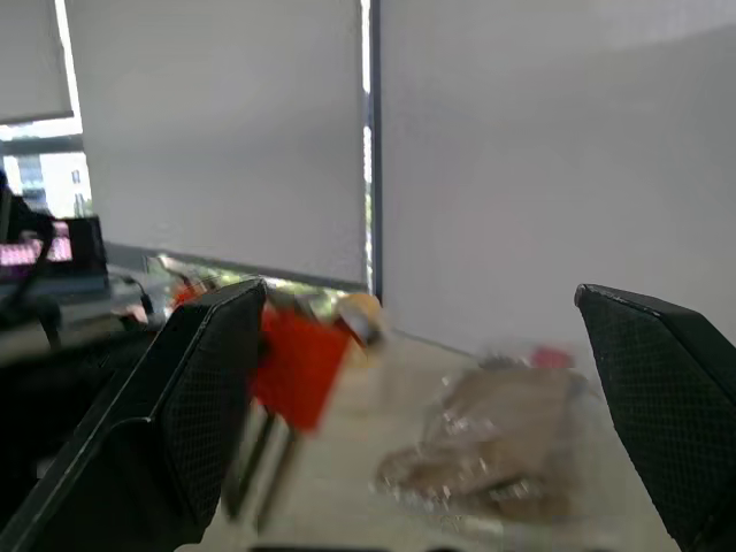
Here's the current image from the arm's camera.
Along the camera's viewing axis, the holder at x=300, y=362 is 4.8 inches out.
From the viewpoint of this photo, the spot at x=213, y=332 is 2.9 inches away.
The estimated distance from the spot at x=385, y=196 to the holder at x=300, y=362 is 31.4 inches.
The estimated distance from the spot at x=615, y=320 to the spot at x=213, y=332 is 3.0 inches.
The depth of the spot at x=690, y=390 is 2.6 inches.
